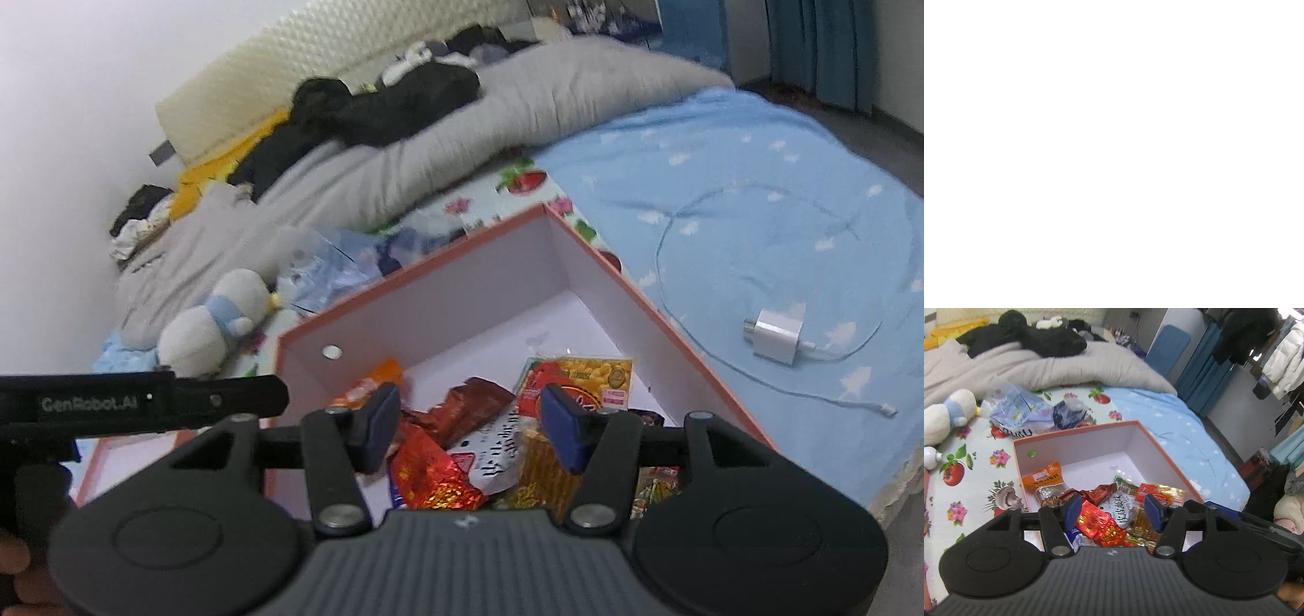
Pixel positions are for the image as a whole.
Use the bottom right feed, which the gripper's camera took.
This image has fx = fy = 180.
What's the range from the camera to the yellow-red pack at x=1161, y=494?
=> 33.7 centimeters.
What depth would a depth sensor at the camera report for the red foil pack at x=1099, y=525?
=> 30.7 centimeters.
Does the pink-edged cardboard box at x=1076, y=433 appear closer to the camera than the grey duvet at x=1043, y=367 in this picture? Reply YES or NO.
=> YES.
